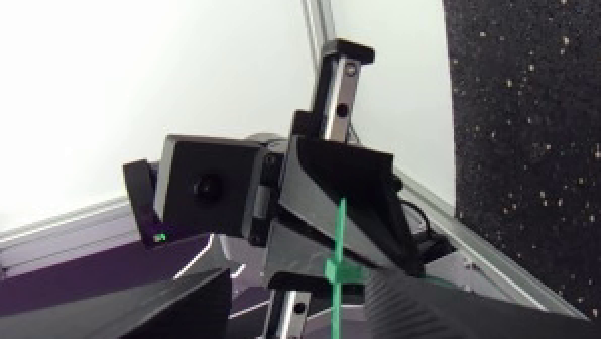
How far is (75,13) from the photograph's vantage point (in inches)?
26.16

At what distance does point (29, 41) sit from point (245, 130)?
1.388 ft

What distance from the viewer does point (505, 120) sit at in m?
0.41

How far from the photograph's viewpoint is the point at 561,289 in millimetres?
380

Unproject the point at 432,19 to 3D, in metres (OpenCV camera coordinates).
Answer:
(0.150, -0.170, 0.486)

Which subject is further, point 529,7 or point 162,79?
point 162,79

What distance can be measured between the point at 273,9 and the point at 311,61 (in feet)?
0.40

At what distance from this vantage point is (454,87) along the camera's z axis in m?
0.47

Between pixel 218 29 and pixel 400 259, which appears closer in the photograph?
pixel 400 259

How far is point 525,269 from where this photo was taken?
0.43m

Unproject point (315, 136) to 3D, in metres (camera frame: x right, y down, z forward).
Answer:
(0.007, -0.016, 0.217)

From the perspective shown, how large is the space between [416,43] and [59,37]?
1.857 ft

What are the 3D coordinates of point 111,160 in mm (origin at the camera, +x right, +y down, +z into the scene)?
(-337, -15, 773)

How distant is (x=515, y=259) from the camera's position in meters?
0.44

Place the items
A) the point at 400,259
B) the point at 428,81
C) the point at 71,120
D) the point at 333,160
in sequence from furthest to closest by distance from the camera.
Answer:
the point at 71,120 > the point at 428,81 > the point at 333,160 > the point at 400,259

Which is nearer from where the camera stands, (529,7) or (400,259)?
(400,259)

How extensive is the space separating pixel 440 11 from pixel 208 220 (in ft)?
1.21

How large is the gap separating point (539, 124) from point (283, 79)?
1.762ft

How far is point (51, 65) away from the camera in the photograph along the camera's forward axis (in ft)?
2.24

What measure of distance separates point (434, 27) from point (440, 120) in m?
0.11

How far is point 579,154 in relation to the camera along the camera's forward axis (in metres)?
0.32

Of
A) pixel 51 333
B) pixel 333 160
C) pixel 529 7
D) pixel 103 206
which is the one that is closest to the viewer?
pixel 51 333

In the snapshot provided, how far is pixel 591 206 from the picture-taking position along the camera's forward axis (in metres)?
0.32
